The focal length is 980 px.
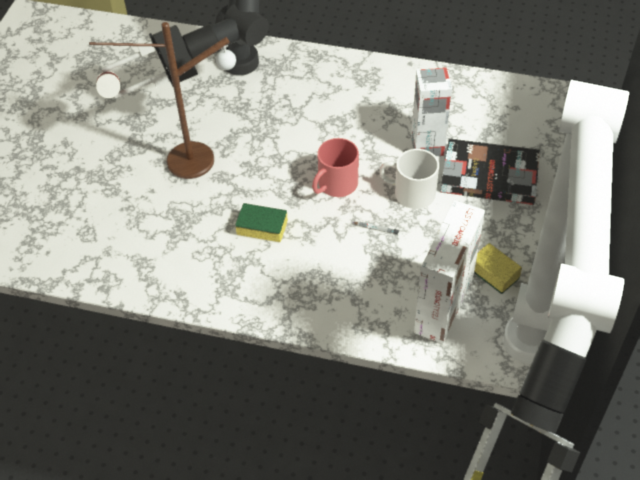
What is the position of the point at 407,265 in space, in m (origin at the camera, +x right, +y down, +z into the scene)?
(0.175, 0.051, 1.949)

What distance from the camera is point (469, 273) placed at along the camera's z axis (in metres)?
1.85

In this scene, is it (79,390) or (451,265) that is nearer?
(451,265)

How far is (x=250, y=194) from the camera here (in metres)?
2.07

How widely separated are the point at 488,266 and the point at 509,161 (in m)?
0.29

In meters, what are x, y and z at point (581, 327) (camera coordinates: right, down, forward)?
(0.330, 0.111, 1.233)

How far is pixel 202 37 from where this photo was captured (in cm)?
202.8

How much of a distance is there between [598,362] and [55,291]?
1.05 metres

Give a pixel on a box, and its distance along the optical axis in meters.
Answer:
[431,110], 2.010 meters

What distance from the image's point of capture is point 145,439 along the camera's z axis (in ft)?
8.64

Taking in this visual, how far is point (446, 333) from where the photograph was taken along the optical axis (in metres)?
1.83

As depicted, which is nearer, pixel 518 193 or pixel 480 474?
pixel 480 474

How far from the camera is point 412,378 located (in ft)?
8.95

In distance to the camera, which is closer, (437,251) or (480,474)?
(480,474)

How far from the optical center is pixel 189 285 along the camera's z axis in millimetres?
1931

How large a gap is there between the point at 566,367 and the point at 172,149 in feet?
3.81

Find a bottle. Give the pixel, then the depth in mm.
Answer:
(108, 84), 1994 mm

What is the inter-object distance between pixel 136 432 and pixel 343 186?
1.04 m

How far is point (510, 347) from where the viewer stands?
5.897 feet
